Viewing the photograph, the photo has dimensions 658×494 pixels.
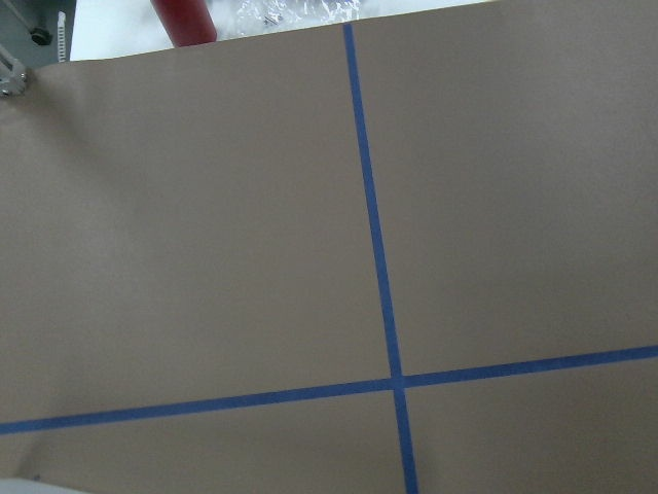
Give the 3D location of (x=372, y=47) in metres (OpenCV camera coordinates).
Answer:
(0.043, -0.202, 0.477)

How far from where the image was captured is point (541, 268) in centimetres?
41.7

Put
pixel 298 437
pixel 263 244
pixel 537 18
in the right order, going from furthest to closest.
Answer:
pixel 537 18 > pixel 263 244 > pixel 298 437

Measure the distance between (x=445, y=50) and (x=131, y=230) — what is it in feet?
1.151

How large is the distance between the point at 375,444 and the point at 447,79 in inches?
13.43

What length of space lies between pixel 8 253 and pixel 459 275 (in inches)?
16.71

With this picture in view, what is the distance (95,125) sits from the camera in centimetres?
48.1

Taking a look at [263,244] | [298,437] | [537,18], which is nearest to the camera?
[298,437]

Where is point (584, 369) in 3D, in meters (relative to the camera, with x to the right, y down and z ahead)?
(0.212, 0.100, 0.397)

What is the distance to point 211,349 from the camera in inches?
16.69

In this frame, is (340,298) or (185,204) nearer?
(340,298)

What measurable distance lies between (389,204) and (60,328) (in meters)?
0.323

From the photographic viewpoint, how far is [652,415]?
0.385 meters

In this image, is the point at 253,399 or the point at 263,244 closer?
the point at 253,399

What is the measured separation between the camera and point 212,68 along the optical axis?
486 millimetres

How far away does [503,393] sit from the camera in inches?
15.64

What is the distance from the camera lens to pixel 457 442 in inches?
15.43

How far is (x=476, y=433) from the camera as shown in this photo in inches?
15.44

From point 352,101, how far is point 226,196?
15.2 centimetres

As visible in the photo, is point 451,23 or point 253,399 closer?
point 253,399

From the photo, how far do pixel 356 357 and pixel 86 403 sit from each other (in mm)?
241

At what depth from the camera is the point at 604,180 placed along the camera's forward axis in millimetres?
430

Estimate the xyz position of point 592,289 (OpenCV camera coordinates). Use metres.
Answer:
(0.226, 0.034, 0.410)
